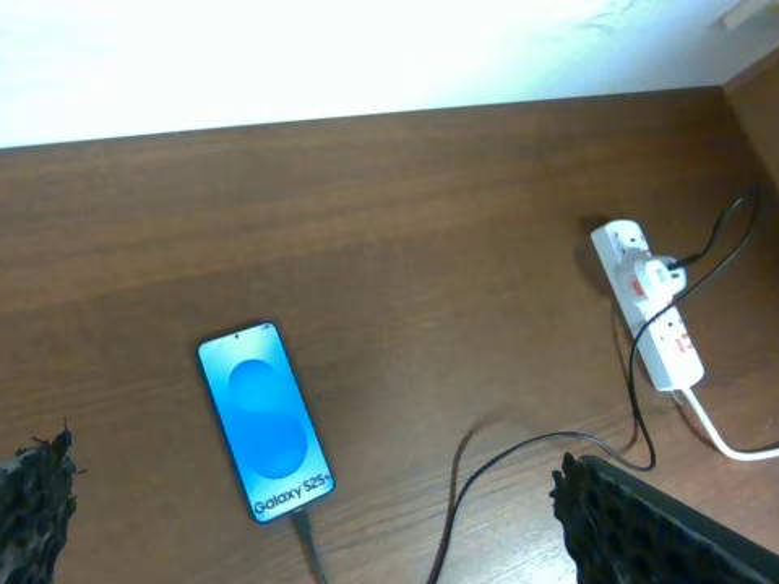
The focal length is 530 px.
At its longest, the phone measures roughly 157 mm.
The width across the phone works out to 72 mm.
